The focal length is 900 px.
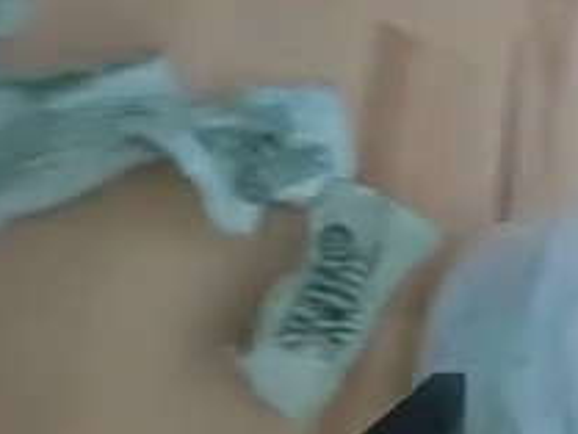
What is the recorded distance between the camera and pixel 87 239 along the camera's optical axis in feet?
0.62

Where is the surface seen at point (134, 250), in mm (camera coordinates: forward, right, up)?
(194, -30, -7)

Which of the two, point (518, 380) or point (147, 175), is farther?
point (147, 175)

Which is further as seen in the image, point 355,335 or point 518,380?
point 355,335

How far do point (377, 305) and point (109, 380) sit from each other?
6.0 centimetres

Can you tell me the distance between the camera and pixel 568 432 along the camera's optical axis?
154 millimetres

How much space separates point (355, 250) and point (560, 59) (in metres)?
0.09

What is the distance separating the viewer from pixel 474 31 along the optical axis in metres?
0.24

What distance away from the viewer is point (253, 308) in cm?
20.2

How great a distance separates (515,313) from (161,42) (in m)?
0.09

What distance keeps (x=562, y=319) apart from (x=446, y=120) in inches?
3.40

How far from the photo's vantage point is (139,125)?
0.19 m

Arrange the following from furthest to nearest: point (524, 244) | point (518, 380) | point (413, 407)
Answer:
1. point (524, 244)
2. point (518, 380)
3. point (413, 407)

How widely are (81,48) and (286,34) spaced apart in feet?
0.15

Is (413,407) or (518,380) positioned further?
(518,380)

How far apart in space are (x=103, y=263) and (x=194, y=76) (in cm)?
4.5

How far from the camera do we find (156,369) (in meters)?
0.19

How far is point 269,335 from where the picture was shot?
197 mm

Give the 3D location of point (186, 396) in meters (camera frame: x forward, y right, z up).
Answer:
(0.195, -0.020, -0.037)

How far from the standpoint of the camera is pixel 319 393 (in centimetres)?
20.2

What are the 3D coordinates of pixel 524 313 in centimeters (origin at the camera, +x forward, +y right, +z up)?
(17.4, 4.6, -1.9)

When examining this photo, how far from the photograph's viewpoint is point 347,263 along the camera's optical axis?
0.678 feet

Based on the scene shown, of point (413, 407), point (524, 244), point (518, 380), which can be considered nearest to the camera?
point (413, 407)
